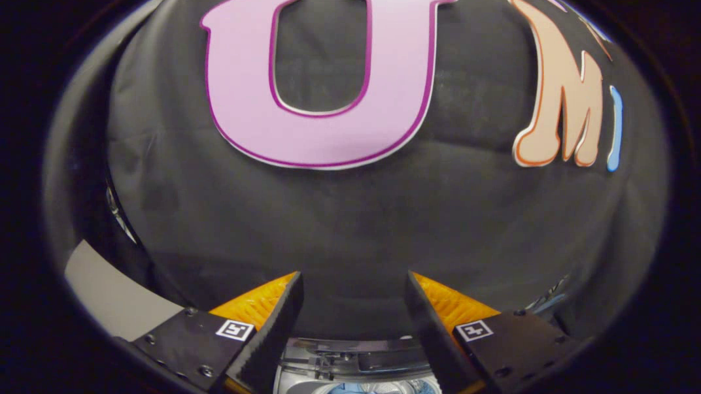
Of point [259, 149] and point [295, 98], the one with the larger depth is point [259, 149].
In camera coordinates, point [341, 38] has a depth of 0.151 m.
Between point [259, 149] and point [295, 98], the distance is 0.085 m.
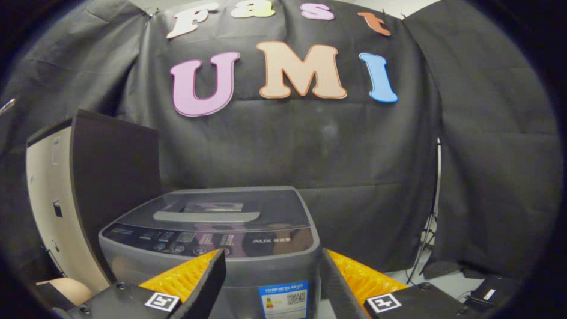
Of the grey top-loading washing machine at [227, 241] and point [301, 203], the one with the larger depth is point [301, 203].
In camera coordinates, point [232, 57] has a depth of 0.655 m.
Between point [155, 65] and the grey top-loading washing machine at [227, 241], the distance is 0.920 m.
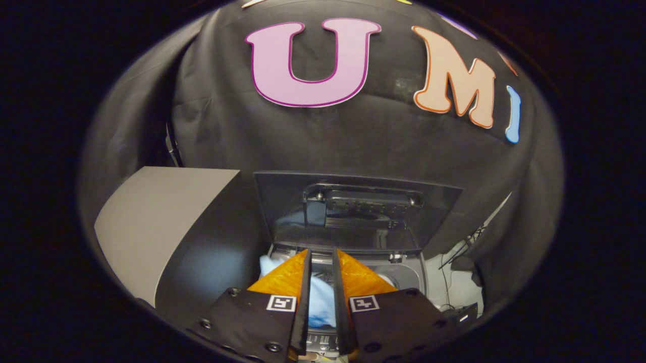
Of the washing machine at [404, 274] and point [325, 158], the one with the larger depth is point [325, 158].
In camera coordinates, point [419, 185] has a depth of 0.226 m.
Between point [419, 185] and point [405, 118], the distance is 0.204 m.
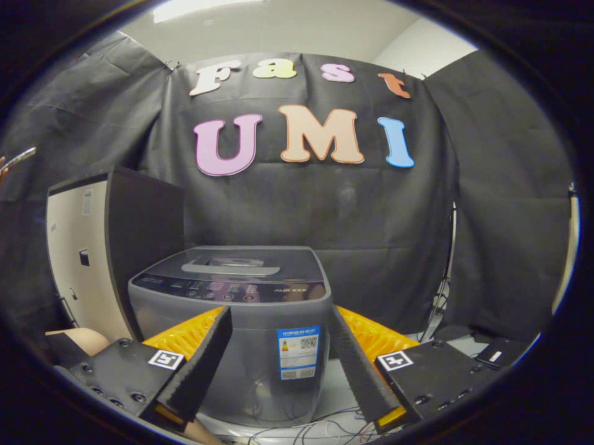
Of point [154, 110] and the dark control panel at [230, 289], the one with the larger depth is point [154, 110].
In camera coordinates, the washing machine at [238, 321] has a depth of 0.237 m.
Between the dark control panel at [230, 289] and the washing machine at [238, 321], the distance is 0.069 m.
